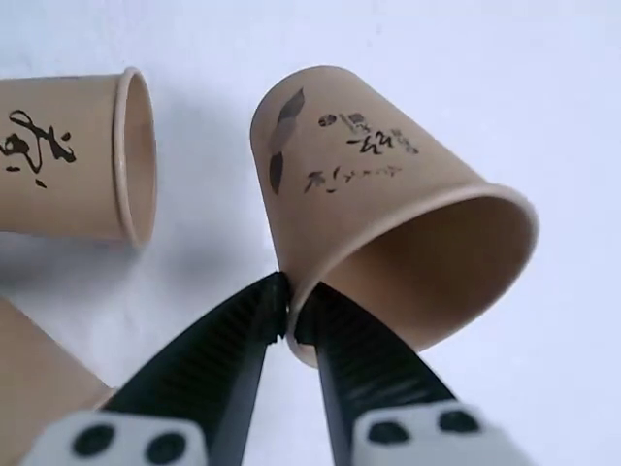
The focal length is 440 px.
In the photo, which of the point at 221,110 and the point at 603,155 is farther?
the point at 603,155

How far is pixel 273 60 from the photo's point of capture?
0.827 feet

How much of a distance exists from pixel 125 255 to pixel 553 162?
283mm

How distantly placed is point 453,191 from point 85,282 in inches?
6.98

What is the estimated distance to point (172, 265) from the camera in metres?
0.221

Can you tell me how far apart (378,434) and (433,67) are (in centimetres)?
26.4

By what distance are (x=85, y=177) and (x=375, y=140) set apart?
10.3 cm

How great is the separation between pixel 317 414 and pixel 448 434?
0.173 m

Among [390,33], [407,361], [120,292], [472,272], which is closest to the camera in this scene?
[407,361]

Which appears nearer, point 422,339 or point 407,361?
point 407,361

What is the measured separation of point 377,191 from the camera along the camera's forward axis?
0.377ft

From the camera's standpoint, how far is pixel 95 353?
206 millimetres

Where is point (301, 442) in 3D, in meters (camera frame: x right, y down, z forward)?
(-0.010, 0.109, 0.230)

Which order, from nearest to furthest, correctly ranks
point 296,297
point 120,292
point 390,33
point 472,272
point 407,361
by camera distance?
point 407,361 → point 296,297 → point 472,272 → point 120,292 → point 390,33

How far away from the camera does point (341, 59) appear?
0.266m

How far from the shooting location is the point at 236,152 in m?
0.238

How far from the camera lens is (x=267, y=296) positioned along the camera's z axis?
121mm

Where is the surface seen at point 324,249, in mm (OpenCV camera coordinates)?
(1, 4, 116)

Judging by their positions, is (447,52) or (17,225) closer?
(17,225)

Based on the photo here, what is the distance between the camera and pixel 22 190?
15.5cm

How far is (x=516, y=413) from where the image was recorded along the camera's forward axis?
0.275 meters

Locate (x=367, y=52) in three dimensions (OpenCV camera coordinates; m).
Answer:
(0.030, -0.112, 0.273)

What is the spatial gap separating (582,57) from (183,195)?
0.311 meters
